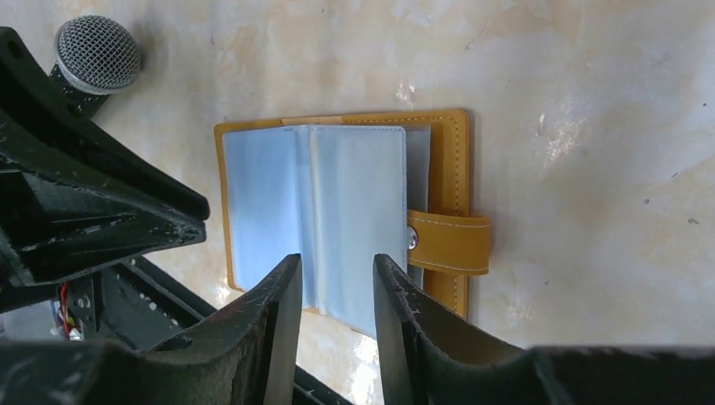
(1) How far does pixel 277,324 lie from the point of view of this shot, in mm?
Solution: 90
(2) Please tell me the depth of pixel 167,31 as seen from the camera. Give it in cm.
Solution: 27.1
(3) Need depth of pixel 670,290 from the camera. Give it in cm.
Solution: 13.1
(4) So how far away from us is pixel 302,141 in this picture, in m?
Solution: 0.202
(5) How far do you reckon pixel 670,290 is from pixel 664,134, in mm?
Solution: 49
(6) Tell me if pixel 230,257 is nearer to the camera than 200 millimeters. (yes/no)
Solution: no
